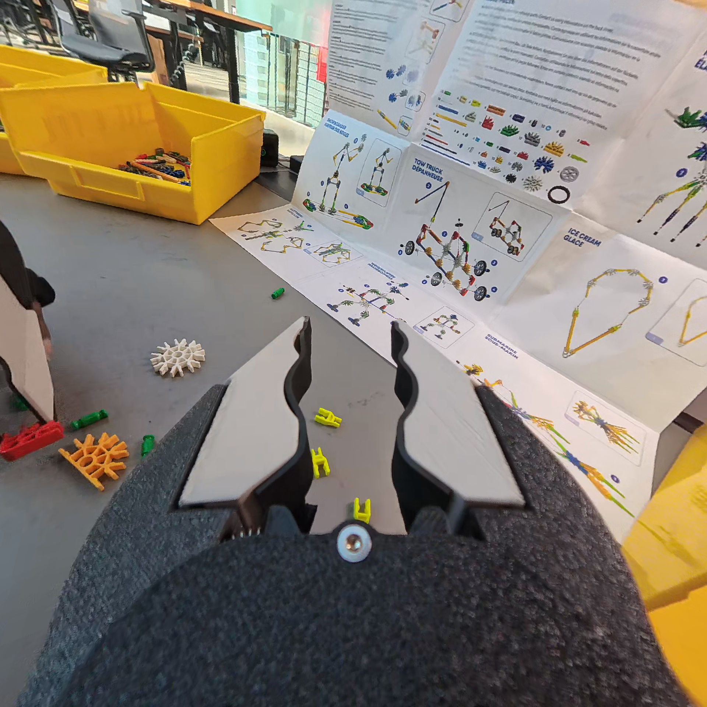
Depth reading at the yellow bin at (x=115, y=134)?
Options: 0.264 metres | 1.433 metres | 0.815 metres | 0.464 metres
0.464 metres
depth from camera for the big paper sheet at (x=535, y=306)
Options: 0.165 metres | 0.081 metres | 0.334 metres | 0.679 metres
0.334 metres
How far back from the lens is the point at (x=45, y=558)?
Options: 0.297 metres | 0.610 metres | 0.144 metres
0.144 metres
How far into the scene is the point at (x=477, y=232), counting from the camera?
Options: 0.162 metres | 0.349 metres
0.349 metres
